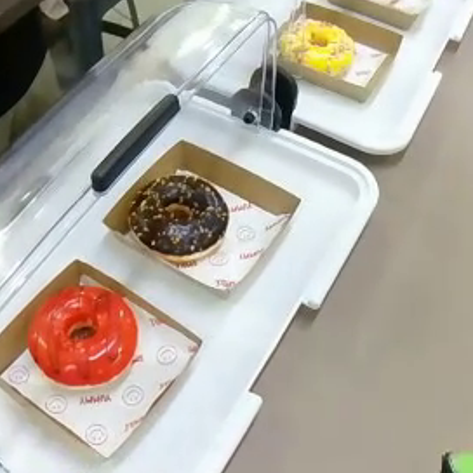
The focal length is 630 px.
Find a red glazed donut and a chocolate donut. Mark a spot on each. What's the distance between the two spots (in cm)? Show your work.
Red glazed donut: at (82, 334), depth ≈ 52.0 cm
Chocolate donut: at (179, 213), depth ≈ 58.4 cm
Difference in the image plane ≈ 13.5 cm
Depth difference = 58.4 - 52.0 = 6.4 cm
Distance = √(difference in the image plane² + depth difference²) = √(13.5² + 6.4²) = 14.9 cm
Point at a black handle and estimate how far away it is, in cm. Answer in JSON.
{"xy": [126, 152], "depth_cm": 39.6}
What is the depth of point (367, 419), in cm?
51.7
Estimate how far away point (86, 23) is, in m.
1.700
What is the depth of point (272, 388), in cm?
53.0
